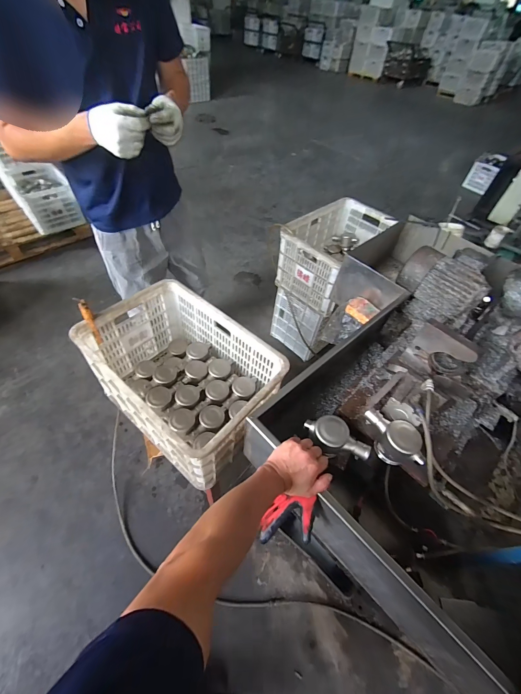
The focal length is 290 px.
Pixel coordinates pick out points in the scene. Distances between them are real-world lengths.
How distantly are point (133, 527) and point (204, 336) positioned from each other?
3.024 ft

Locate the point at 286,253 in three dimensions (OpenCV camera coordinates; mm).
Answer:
(119, -428, 1311)

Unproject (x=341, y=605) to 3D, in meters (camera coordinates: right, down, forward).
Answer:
(0.321, 1.026, 1.139)

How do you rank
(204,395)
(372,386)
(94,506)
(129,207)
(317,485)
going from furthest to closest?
(94,506), (129,207), (204,395), (372,386), (317,485)

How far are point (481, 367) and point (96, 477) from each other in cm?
158.4

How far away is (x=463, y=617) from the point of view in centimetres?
62.6

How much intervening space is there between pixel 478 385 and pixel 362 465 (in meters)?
0.434

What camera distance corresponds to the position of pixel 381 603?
0.602 m

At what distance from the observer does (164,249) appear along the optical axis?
1.197 m

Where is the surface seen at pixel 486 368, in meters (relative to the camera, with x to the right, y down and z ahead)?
(0.644, 0.061, 0.817)

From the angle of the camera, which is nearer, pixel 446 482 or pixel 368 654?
pixel 446 482

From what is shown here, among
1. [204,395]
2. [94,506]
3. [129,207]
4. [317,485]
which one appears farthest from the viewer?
[94,506]

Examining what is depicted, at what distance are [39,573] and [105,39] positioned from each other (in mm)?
1762

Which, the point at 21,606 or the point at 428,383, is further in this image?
the point at 21,606

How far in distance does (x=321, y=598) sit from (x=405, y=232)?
1.577 meters

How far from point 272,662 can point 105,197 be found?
173.0cm

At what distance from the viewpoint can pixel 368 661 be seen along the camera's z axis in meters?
1.068

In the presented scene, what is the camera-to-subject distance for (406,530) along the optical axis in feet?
2.243

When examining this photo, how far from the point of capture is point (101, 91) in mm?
758

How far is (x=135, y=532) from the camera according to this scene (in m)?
1.240

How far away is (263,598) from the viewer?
44.44 inches

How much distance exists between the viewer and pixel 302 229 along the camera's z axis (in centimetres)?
136.5

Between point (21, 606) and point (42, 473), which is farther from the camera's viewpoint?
point (42, 473)
